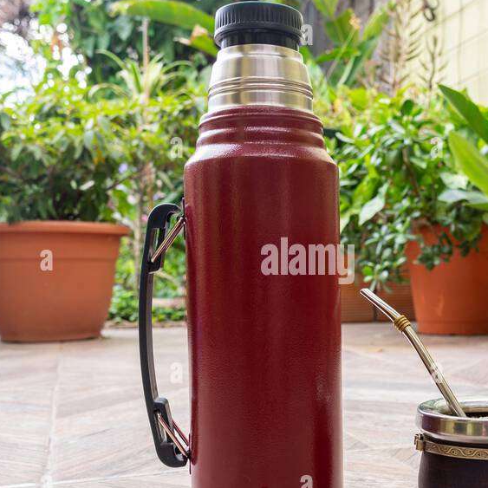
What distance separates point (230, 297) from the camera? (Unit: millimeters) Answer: 557 mm
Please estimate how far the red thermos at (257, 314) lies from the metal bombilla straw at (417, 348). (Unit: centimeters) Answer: 10.6 cm
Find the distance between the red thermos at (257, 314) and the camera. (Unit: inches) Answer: 21.9 in
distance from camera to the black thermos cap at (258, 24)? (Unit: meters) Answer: 0.561 m
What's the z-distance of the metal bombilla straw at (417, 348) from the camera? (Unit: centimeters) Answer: 58.2 cm
